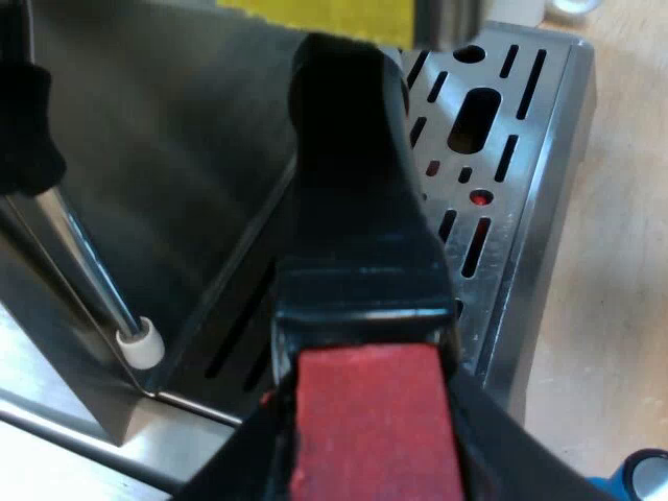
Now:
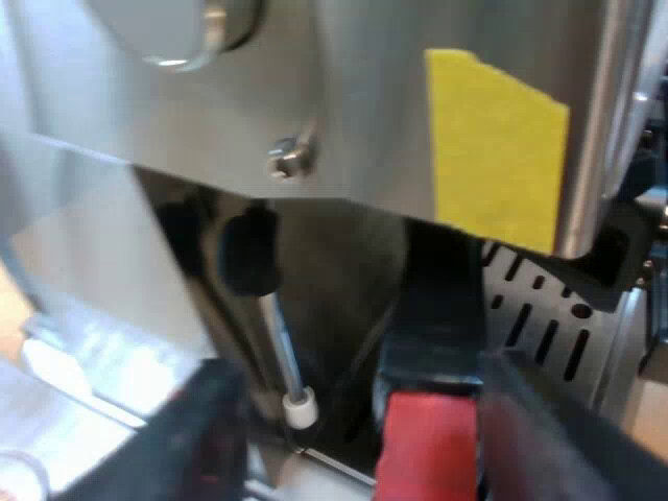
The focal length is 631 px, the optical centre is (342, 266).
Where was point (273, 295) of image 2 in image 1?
[56, 193]
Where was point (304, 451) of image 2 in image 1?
[157, 394]
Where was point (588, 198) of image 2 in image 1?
out of view
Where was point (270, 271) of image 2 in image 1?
[40, 158]
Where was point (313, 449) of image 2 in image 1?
[167, 392]
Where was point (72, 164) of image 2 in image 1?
out of view
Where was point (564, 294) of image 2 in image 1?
[461, 179]
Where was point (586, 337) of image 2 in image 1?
[487, 227]
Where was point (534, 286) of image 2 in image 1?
[427, 174]
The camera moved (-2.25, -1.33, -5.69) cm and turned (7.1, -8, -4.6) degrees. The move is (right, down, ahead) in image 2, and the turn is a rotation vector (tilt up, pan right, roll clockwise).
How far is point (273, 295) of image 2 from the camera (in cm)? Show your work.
Match in image 1: (56, 193)
Lens distortion: small
Without the rotation = (56, 193) rotated by (-7.1, 8, 4.6) degrees = (162, 255)
Parallax in x = 162 - 273 = -111 px
Pixels from centre = 162 - 342 = -180 px
Depth = (focal length * move right - pixels from centre * move ahead) / parallax = (631 * (-2.25) - (-180) * (-5.69)) / (-111) = (-1419.75 - 1024.2) / (-111) = -2443.95 / (-111) = 22.0 cm
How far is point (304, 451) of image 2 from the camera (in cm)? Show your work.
Match in image 1: (157, 394)
Lens distortion: small
Without the rotation = (157, 394) rotated by (-7.1, 8, 4.6) degrees = (233, 460)
Parallax in x = 233 - 304 = -71 px
Pixels from centre = 233 - 342 = -109 px
Depth = (focal length * move right - pixels from centre * move ahead) / parallax = (631 * (-2.25) - (-109) * (-5.69)) / (-71) = (-1419.75 - 620.21) / (-71) = -2039.96 / (-71) = 28.7 cm
